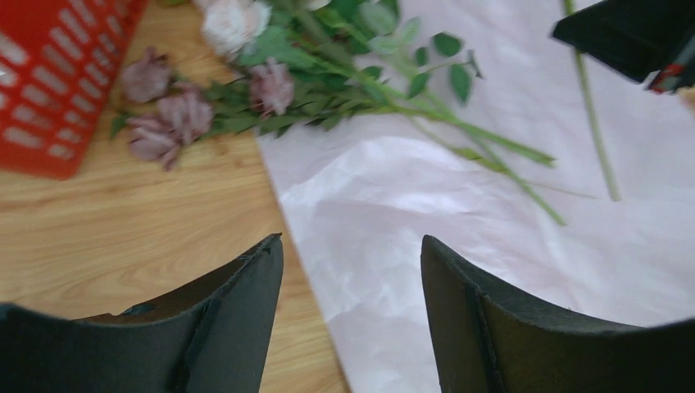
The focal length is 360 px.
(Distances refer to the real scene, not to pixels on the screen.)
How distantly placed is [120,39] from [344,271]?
0.299 m

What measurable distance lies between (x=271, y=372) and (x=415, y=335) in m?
0.141

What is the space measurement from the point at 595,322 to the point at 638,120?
52.9 centimetres

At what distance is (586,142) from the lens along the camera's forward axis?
1.438ft

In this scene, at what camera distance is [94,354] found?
4.5cm

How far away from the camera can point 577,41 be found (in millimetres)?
269

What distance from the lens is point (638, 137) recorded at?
45.6 centimetres

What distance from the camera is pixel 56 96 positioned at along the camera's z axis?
253mm

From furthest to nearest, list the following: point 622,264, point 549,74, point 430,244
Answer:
point 549,74 > point 622,264 > point 430,244

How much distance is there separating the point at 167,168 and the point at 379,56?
25.0 centimetres

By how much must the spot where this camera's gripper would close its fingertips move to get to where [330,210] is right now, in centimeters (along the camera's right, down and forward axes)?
(-2.2, -0.7, 20.9)

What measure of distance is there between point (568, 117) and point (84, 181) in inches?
20.97

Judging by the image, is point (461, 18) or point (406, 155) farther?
point (461, 18)

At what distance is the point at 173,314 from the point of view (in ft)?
0.222

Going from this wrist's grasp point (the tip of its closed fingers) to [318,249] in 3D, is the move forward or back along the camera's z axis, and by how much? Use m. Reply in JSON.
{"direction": "forward", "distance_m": 0.200}

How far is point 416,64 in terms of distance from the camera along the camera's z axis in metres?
0.369

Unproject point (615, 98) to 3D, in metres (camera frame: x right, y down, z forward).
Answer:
(0.343, -0.133, 0.460)

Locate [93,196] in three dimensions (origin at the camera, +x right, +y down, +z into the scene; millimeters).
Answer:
(-236, -3, 316)

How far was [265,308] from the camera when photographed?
11.8 cm

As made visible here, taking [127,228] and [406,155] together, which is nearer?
[127,228]

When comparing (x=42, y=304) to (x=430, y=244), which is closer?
(x=430, y=244)

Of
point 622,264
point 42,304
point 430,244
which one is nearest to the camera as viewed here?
point 430,244

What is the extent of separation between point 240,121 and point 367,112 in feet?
0.435

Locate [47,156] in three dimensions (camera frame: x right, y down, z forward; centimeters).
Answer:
(-23.0, -3.2, 26.3)

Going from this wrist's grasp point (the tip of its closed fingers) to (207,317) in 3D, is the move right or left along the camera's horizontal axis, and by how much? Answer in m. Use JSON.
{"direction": "left", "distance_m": 0.028}

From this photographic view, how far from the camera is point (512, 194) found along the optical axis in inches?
15.85

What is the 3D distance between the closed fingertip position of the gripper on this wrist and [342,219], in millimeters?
210
